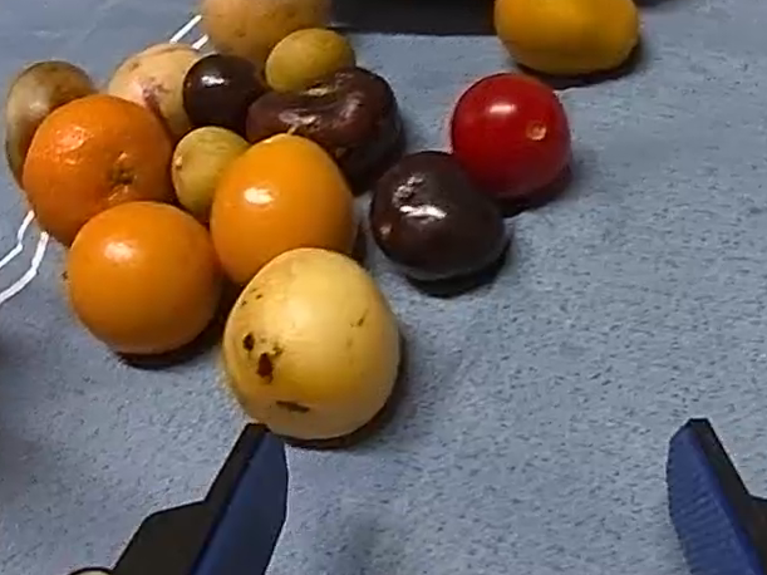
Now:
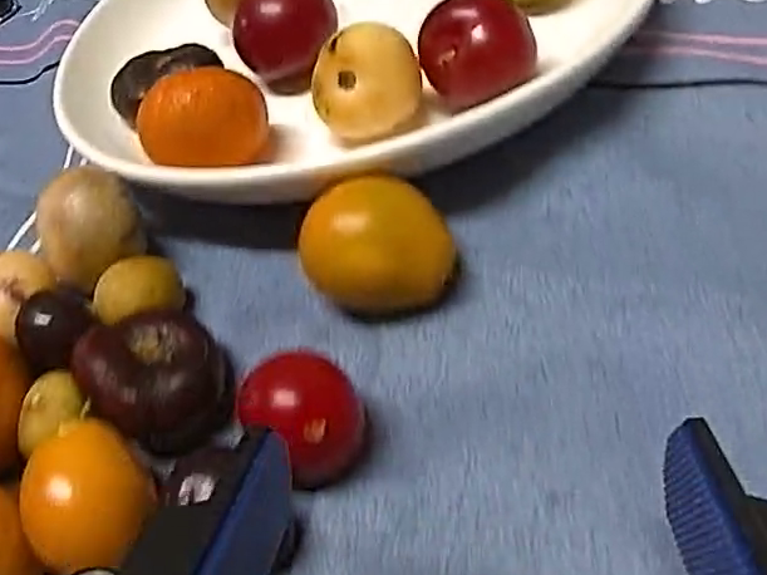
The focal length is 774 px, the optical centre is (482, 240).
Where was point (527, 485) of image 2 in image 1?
[724, 202]
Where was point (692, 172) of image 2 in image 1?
out of view
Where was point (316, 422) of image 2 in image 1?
[537, 127]
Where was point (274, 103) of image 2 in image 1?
out of view
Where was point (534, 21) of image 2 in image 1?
out of view
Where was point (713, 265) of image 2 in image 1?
out of view
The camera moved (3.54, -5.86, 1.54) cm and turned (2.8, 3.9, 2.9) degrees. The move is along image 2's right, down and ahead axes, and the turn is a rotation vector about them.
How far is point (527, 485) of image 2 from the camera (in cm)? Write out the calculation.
Match in image 1: (724, 202)
Lens distortion: too large to triangulate
Depth by eye ≈ 17.0 cm
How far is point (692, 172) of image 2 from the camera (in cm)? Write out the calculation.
Match in image 1: out of view, so can't triangulate
Depth by eye ≈ 23.0 cm
